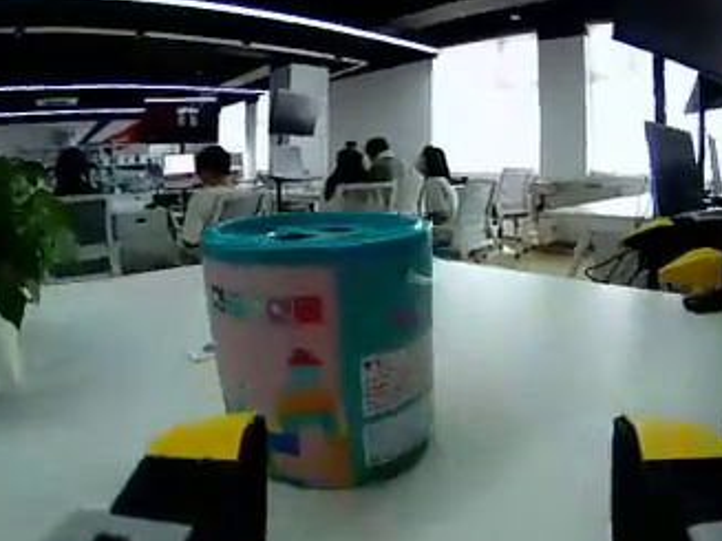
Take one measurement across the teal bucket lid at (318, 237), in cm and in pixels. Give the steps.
Real size ≈ 16.9 cm
Edge pixels: (203, 243), (428, 232)
Size in pixels = √((428 − 203)² + (243 − 232)²) = 225 px
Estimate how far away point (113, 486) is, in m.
0.272
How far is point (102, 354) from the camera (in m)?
0.527
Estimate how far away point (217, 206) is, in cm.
253.3
